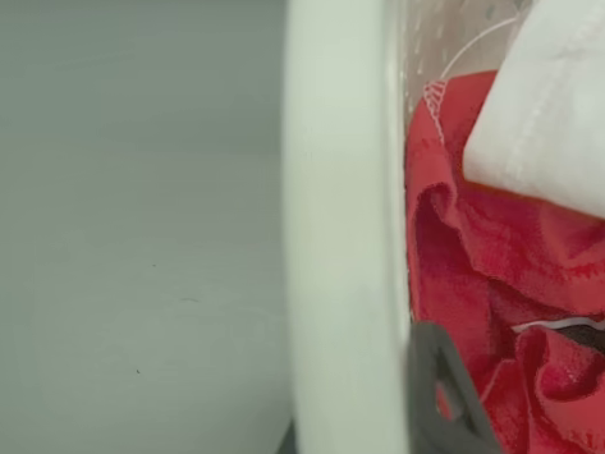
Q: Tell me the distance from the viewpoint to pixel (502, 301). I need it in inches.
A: It's about 6.5 in away.
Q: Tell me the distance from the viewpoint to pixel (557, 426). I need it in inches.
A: It's about 5.7 in away.
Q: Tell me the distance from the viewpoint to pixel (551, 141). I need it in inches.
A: It's about 5.0 in away.
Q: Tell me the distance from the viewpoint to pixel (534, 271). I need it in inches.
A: It's about 5.8 in away.
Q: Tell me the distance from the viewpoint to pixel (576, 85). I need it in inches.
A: It's about 4.9 in away.
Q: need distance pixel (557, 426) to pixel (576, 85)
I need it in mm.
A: I'd say 81 mm.
